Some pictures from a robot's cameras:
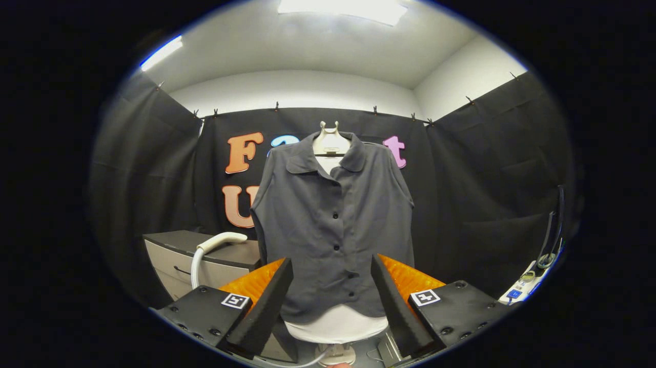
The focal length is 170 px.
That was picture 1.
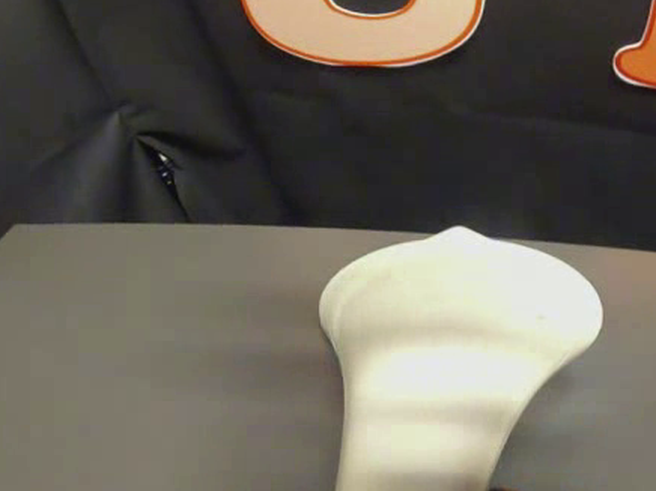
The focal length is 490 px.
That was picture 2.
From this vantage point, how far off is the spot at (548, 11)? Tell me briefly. Estimated at 449 millimetres.
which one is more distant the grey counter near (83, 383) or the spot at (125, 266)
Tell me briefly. the spot at (125, 266)
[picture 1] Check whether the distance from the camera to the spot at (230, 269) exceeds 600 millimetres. No.
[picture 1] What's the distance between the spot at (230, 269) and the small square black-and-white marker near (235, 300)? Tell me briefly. Somewhere around 433 millimetres.
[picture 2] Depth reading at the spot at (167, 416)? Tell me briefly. It's roughly 198 millimetres from the lens.
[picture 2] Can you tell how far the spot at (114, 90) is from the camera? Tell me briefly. Depth: 673 millimetres.
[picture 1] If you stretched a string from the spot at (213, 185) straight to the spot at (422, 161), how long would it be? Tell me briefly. Close to 1642 millimetres.
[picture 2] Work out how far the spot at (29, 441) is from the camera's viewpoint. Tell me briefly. 195 millimetres from the camera.
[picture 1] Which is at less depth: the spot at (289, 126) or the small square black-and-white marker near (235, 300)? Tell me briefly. The small square black-and-white marker near (235, 300) is nearer.
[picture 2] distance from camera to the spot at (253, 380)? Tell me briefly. It's about 207 millimetres away.
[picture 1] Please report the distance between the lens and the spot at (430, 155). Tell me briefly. I'd estimate 1213 millimetres.
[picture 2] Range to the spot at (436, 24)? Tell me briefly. It's 504 millimetres away.
